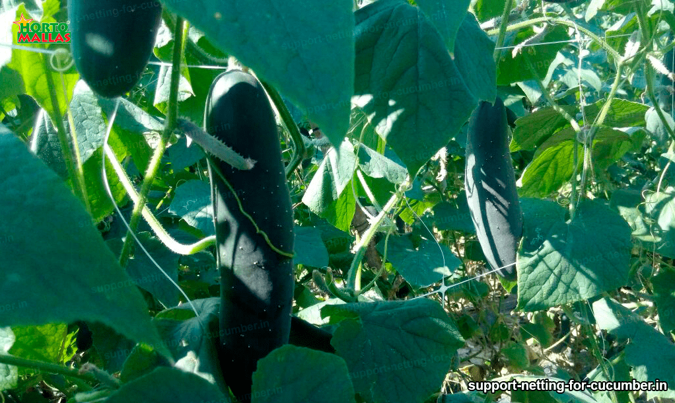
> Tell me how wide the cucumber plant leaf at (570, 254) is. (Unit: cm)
11.0
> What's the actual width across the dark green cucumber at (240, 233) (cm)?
4.6
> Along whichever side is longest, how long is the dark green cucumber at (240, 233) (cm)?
20.0
